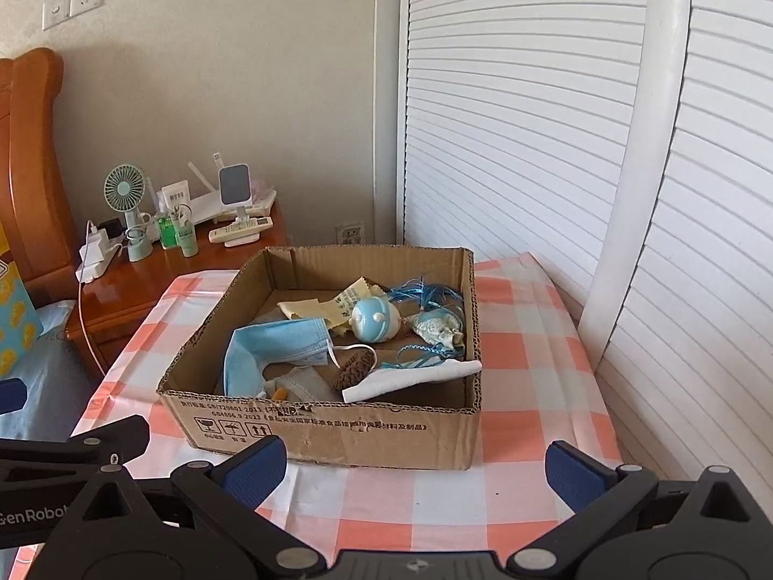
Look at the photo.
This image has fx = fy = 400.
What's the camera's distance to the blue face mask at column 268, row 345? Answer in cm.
Estimated at 35.7 cm.

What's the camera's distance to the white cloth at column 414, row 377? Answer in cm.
Roughly 27.0 cm.

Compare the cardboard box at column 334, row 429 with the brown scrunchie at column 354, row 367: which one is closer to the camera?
The cardboard box is nearer the lens.

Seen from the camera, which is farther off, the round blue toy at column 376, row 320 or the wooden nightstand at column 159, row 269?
That's the wooden nightstand.

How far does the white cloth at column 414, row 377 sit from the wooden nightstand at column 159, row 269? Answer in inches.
That's roughly 26.5 in.

